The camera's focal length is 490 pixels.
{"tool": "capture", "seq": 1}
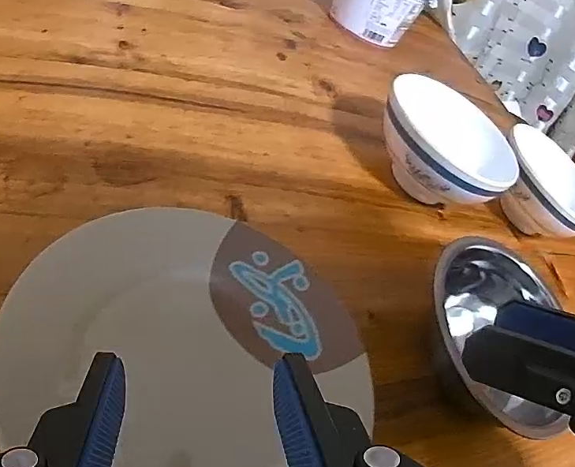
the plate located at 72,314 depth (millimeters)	167
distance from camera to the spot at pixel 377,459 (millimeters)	79
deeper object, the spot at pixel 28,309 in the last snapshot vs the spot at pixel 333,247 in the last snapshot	spot at pixel 333,247 in the last snapshot
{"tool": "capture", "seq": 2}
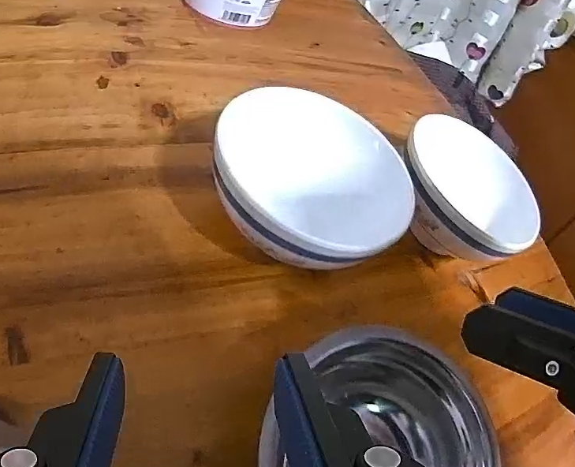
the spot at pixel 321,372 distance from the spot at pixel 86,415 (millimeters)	135
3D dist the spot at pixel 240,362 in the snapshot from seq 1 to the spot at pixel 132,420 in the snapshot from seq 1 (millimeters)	50
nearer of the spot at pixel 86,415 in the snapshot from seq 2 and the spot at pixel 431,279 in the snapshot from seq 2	spot at pixel 86,415 in the snapshot from seq 2
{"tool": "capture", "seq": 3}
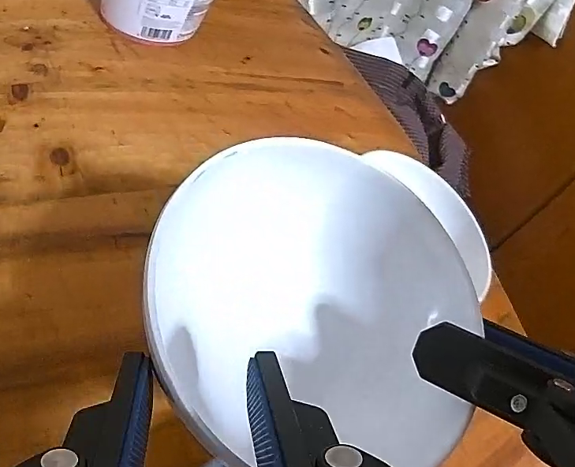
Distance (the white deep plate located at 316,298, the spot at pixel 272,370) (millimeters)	70
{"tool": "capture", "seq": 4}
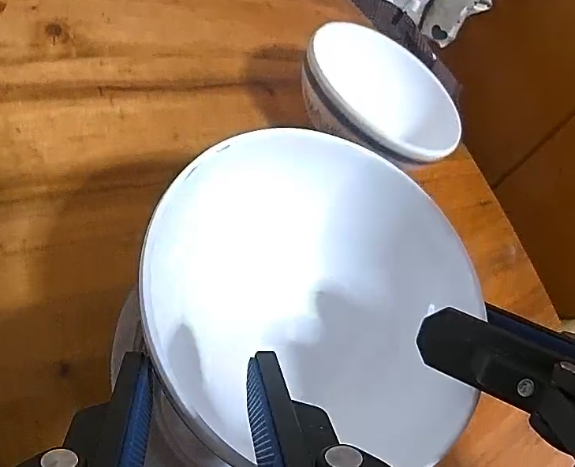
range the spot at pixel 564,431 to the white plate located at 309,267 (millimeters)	107
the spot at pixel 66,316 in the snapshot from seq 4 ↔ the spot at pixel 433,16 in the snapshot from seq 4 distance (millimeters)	998
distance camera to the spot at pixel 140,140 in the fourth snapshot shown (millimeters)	256
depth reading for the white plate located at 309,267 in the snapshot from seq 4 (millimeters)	178
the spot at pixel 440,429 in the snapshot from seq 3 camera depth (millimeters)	141
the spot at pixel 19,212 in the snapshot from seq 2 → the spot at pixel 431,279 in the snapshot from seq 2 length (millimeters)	260
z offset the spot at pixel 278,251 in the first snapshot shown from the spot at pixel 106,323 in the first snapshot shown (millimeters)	43
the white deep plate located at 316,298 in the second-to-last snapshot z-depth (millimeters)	177
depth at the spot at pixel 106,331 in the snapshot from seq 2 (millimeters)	212
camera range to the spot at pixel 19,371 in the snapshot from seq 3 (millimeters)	188
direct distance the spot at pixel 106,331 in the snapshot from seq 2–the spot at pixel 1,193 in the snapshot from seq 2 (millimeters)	100
